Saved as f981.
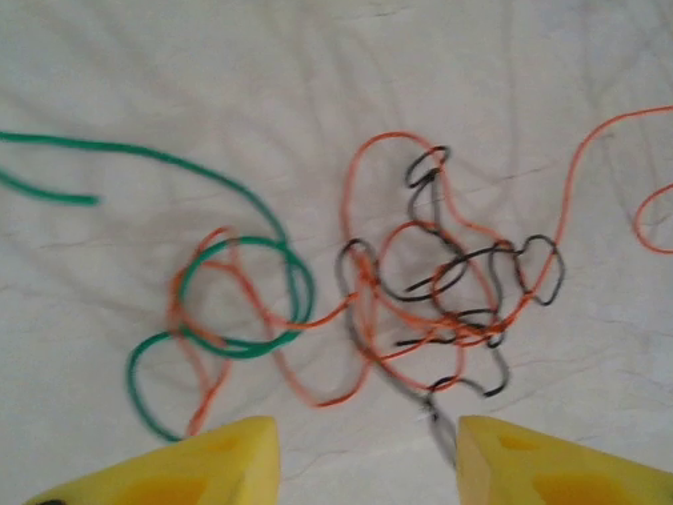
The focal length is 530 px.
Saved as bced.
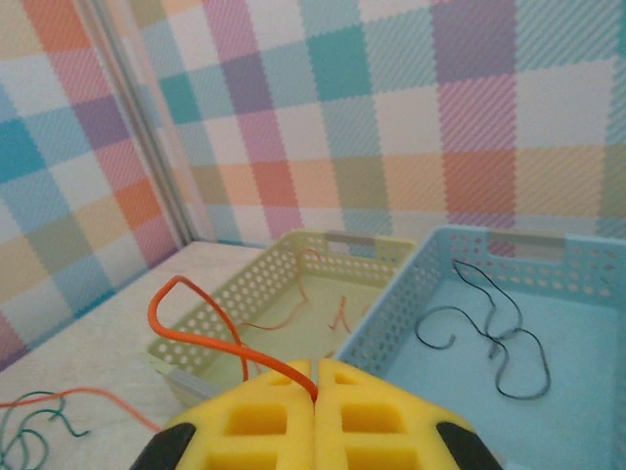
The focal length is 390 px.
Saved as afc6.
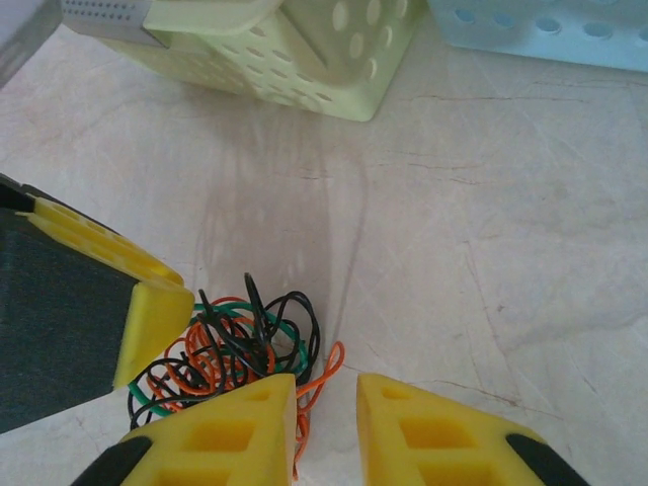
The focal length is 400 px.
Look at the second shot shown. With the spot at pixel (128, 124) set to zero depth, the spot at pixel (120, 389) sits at -30 centimetres.
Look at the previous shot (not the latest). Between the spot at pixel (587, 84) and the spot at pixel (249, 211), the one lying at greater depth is the spot at pixel (249, 211).
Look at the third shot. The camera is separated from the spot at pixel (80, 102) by 32 centimetres.
